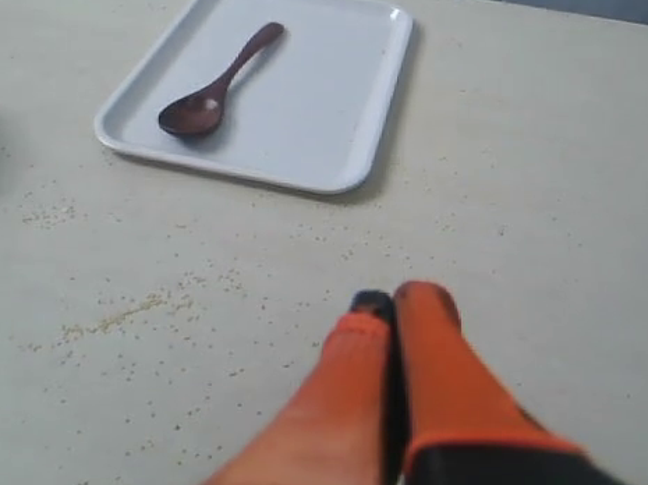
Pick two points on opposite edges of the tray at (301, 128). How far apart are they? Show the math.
True span ≈ 19.2 cm
Opposite edges: (146, 57), (387, 106)
Span in the image = √((387 − 146)² + (106 − 57)²) = 246 px
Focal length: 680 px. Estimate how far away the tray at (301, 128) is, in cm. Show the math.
Distance from the camera = focal length × true span / span in the image = 680 × 19.2 / 246 = 53.1 cm
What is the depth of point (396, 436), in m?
0.108
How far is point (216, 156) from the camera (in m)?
0.474
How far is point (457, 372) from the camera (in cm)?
8.8
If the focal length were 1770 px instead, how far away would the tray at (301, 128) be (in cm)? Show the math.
Distance from the camera = focal length × true span / span in the image = 1770 × 19.2 / 246 = 138.1 cm
